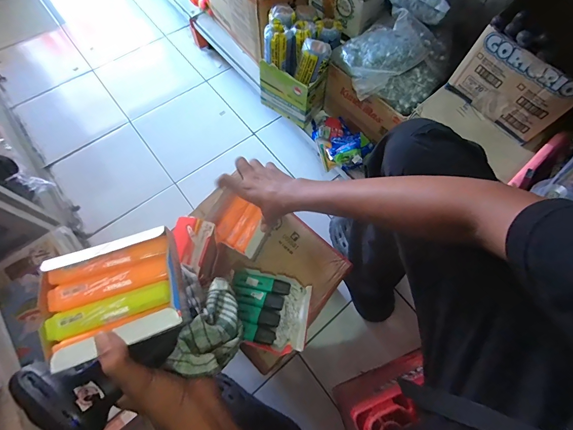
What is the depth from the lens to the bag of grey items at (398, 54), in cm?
76.7
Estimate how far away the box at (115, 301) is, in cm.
31.5
